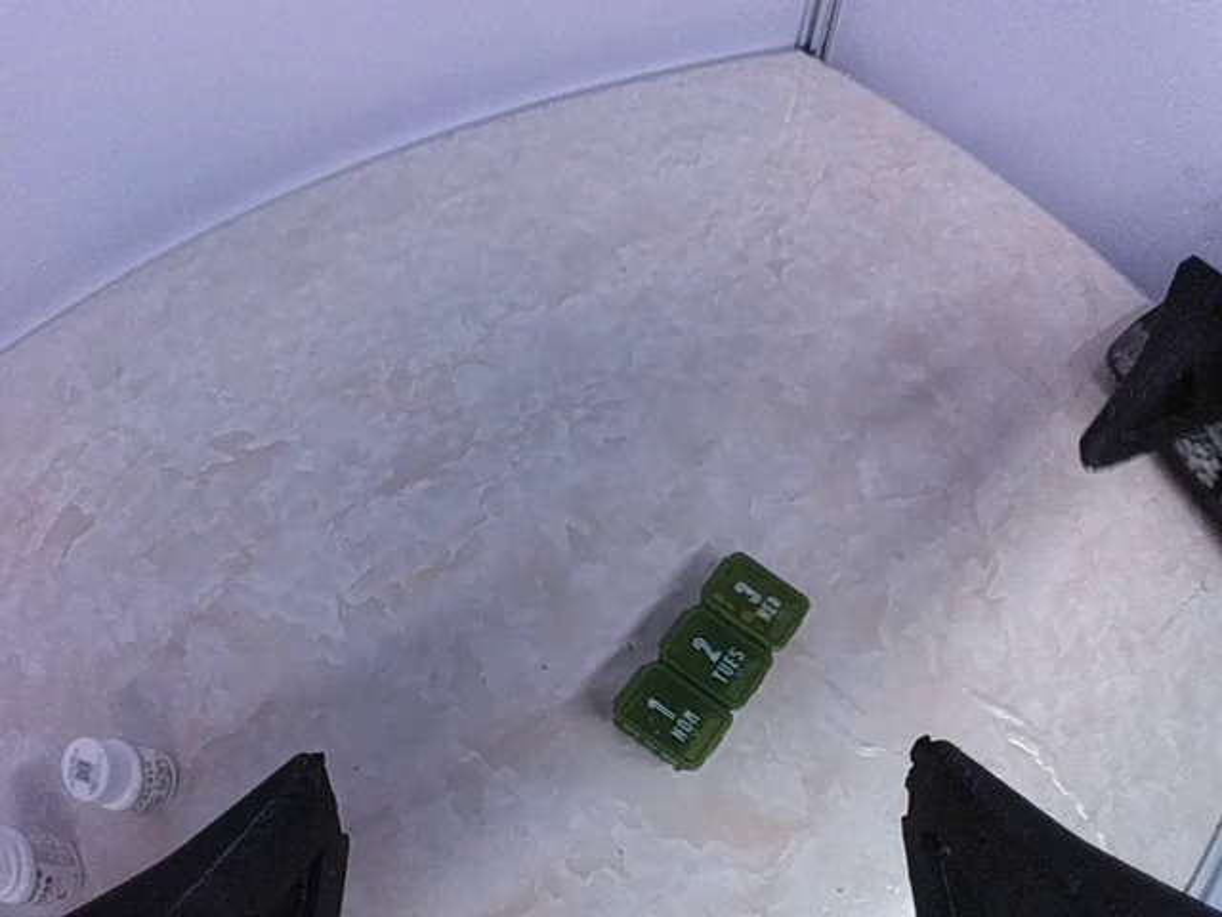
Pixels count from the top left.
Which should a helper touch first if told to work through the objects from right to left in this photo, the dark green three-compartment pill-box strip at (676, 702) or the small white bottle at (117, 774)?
the dark green three-compartment pill-box strip
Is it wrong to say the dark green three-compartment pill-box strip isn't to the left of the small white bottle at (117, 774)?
no
